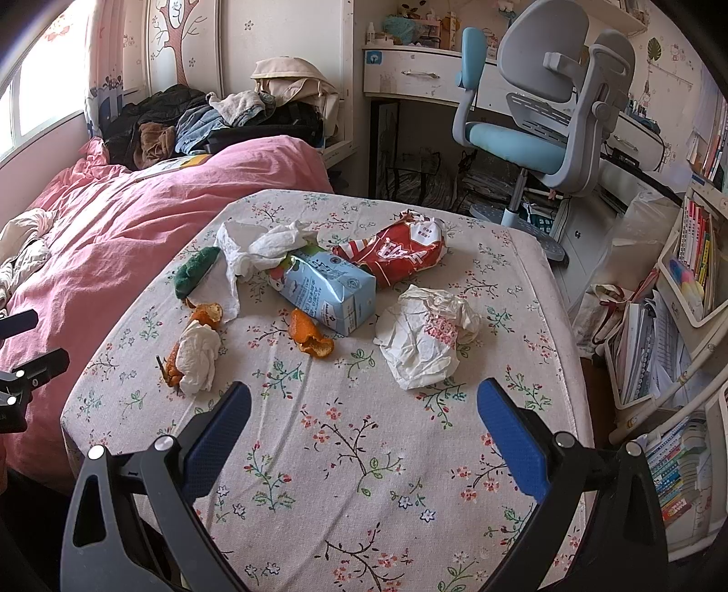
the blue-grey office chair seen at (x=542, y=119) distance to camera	0.447 m.
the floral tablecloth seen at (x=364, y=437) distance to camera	0.179 m.
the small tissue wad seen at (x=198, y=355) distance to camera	0.196 m.
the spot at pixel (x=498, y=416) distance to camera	0.090 m.
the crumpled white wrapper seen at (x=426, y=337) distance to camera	0.213 m.
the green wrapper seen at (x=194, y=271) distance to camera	0.251 m.
